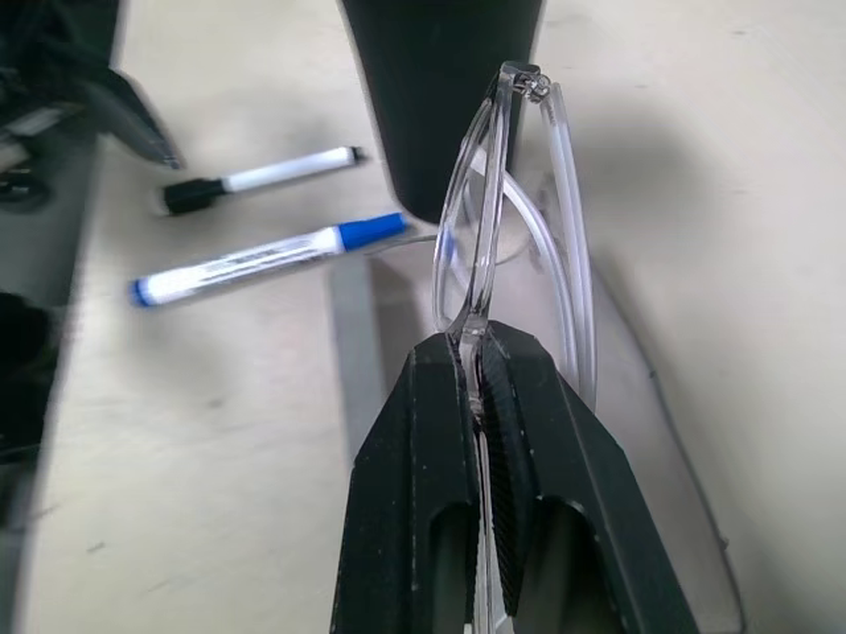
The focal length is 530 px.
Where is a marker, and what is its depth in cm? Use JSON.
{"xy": [165, 287], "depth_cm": 23.8}
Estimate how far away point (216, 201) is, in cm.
28.0
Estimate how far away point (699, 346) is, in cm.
20.9
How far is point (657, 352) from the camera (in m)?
0.21
